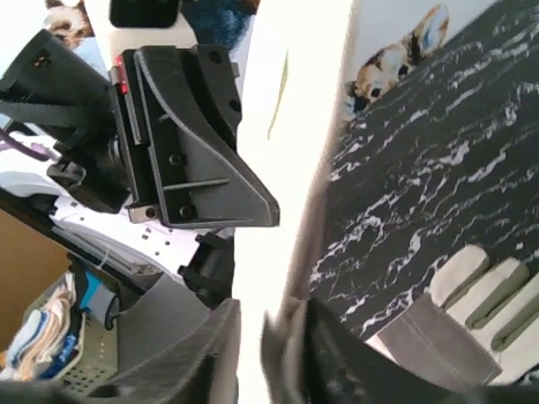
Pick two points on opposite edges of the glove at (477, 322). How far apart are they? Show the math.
Actual size ~ 13.1 cm
Opposite edges: (433, 279), (526, 371)
Apparent size = sqrt((526 - 433)**2 + (371 - 279)**2) = 131 px
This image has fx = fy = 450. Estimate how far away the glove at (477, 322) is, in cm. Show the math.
Depth = focal length * actual size / apparent size = 450 * 13.1 / 131 = 45.0 cm
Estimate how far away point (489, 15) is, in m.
0.722
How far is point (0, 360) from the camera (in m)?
0.829
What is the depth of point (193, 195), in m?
0.257
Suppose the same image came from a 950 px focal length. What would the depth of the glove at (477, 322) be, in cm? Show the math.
Depth = focal length * actual size / apparent size = 950 * 13.1 / 131 = 95.0 cm
